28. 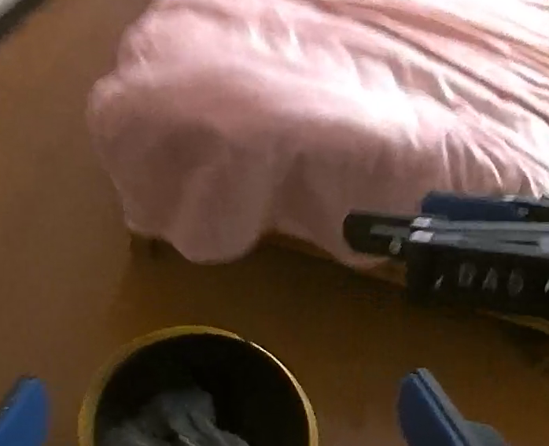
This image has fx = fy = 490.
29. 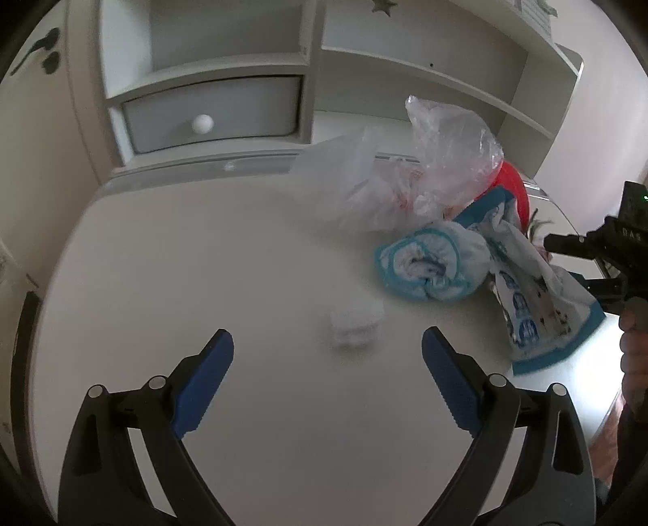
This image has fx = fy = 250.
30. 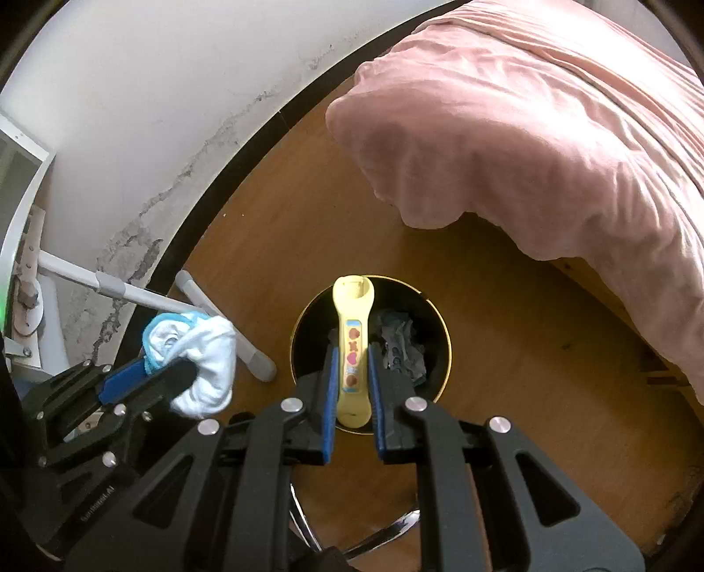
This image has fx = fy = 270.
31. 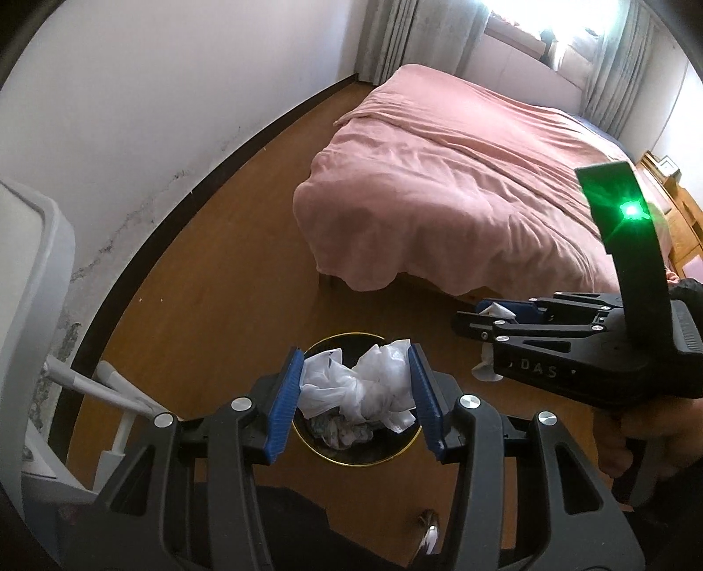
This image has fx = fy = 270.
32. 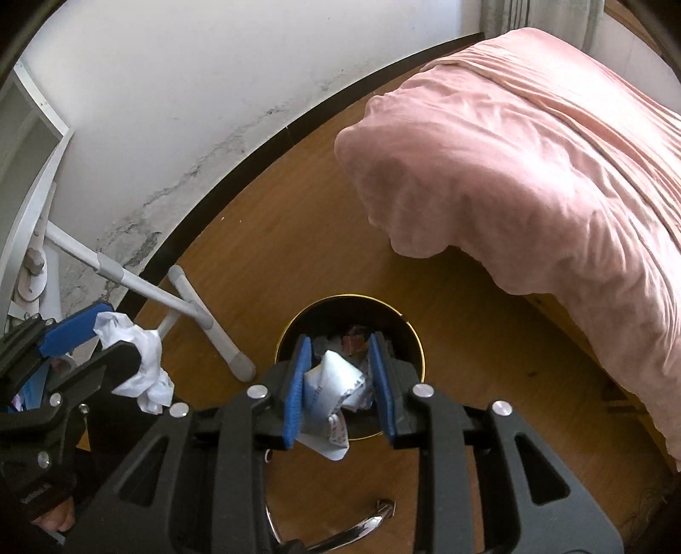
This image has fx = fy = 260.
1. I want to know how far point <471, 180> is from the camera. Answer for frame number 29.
6 inches
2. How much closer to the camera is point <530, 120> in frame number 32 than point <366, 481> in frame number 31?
9 inches
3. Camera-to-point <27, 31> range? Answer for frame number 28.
46 inches
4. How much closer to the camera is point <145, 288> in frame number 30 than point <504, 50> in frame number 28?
6 inches
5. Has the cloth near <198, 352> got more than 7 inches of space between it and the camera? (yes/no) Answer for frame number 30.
No
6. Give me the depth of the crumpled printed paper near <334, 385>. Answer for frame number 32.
4 inches
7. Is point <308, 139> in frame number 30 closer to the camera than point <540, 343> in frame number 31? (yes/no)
No
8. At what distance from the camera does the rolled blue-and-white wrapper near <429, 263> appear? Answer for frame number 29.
6 inches
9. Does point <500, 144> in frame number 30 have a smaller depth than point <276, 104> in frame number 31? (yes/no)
Yes
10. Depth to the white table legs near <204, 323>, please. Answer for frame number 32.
27 inches
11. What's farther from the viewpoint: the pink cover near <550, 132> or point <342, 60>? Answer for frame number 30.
Point <342, 60>
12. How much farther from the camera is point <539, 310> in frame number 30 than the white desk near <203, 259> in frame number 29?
15 inches
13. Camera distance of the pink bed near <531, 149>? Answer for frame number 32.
12 inches
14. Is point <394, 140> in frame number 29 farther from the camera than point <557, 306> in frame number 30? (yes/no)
No
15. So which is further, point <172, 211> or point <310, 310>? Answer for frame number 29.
Point <172, 211>
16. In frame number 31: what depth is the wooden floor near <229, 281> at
31 inches
